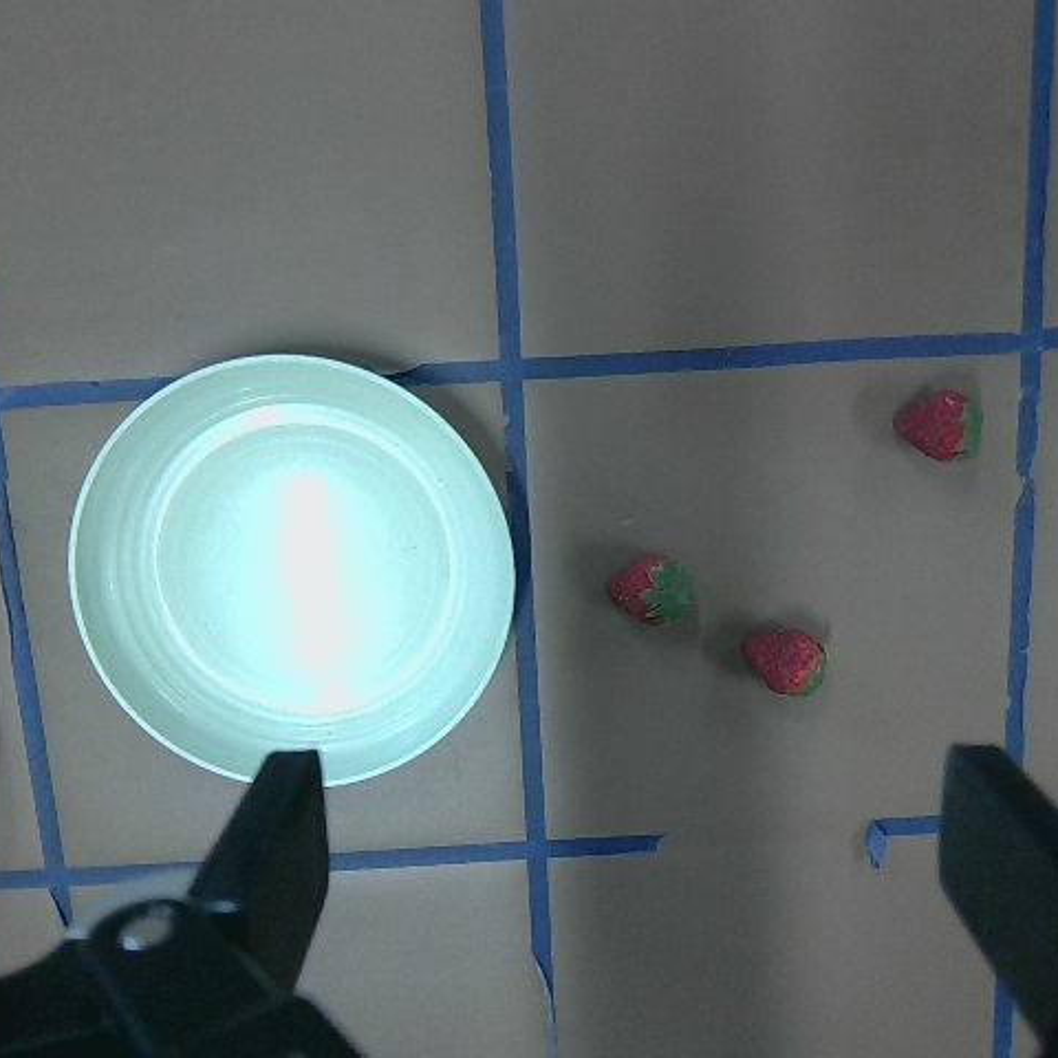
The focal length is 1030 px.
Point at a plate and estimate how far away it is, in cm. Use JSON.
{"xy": [292, 567], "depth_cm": 47.6}
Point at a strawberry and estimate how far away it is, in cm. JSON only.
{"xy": [940, 424], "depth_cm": 44.9}
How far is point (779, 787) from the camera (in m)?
0.511
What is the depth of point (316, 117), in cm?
44.4
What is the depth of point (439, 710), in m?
0.479
